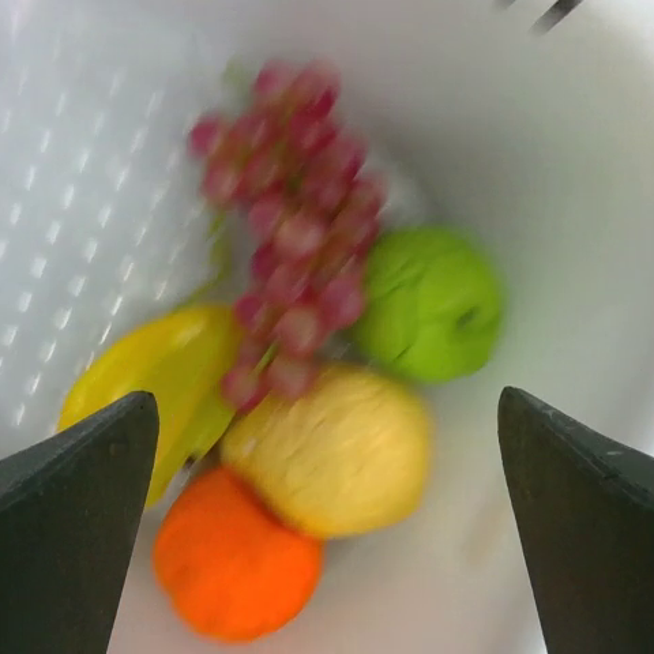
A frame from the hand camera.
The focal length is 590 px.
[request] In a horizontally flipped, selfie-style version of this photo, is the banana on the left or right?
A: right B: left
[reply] A
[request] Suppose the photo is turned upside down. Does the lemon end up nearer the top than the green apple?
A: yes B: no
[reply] A
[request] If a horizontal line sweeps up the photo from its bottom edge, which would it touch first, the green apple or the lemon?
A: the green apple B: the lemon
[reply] B
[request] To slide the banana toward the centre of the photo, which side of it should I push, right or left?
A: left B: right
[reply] A
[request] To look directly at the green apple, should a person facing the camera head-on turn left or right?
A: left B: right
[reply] A
